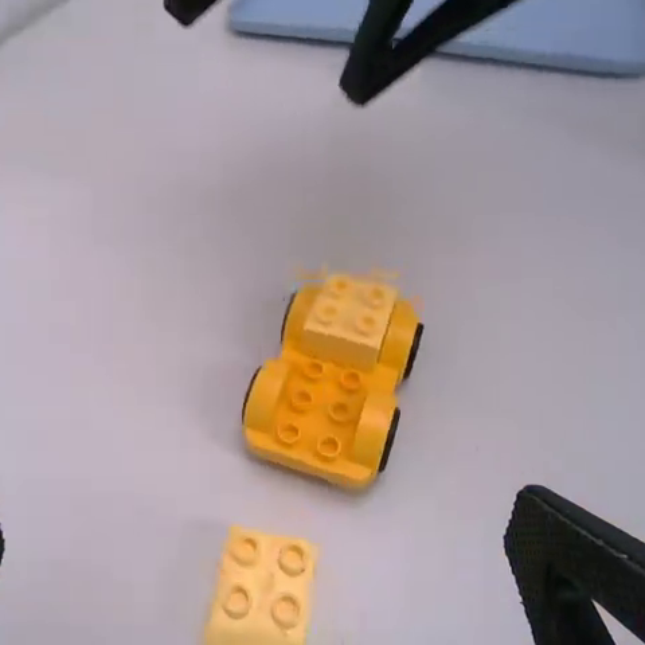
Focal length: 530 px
Q1. Need the left-right offset of the loose brick at [261, 593] wrt the fingertips. Use millimetres. Positive means left.
A1. -2

Q2. how far sideways is the yellow brick at [351, 320] from the tool tip
Use millimetres. Use signs: + is left.
A2. -39

Q3. Forward gap along the gripper's pointing direction between gripper tips and the yellow brick at [351, 320], in millimetres?
A3. 122

Q4. How much distance separates the camera from the loose brick at [261, 593], in millimetres?
A4. 165

Q5. vertical offset, wrist-cam image, gripper line to the loose brick at [261, 593]
Use millimetres. Positive means up.
A5. -75

